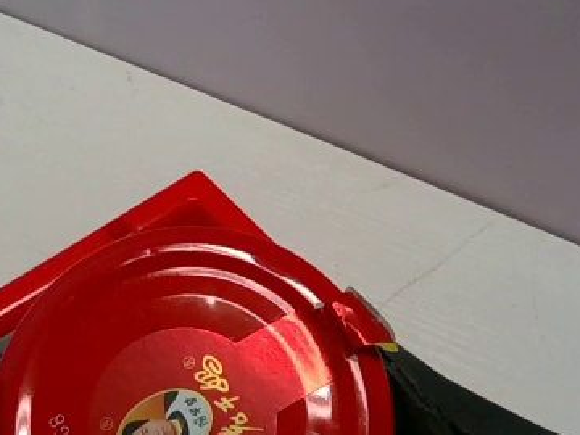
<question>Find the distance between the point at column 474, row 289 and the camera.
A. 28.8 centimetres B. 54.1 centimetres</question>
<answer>A.</answer>
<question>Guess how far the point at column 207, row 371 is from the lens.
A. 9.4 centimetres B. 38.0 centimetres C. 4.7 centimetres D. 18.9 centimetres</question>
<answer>A.</answer>
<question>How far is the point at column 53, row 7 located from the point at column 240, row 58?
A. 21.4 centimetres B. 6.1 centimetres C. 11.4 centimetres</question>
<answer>C.</answer>
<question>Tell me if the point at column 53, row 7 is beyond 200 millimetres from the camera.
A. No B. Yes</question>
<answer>B.</answer>
